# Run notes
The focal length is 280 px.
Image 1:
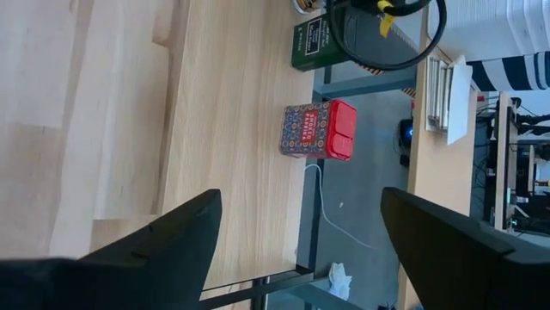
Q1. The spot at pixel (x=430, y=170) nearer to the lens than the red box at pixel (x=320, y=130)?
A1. No

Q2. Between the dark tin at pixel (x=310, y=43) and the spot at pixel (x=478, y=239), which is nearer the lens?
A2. The spot at pixel (x=478, y=239)

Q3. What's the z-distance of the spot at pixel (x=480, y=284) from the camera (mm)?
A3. 61mm

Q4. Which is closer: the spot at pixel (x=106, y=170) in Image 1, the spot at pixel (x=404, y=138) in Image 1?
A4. The spot at pixel (x=106, y=170) in Image 1

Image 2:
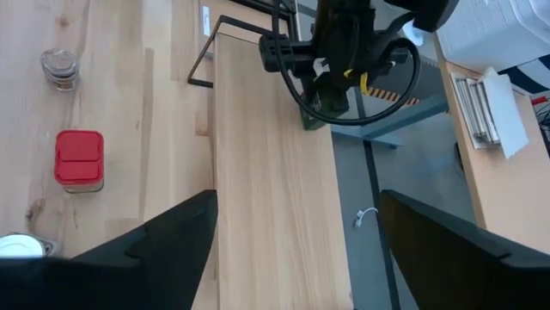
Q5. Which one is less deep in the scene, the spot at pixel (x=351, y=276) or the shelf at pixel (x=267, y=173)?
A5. The shelf at pixel (x=267, y=173)

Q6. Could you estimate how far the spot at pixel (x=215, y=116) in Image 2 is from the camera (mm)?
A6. 364mm

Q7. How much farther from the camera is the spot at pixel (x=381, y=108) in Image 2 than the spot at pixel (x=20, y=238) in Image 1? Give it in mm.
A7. 1758mm

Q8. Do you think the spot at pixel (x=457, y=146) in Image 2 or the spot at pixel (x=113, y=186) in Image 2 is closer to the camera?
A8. The spot at pixel (x=113, y=186) in Image 2

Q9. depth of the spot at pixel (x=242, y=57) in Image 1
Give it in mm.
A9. 319mm

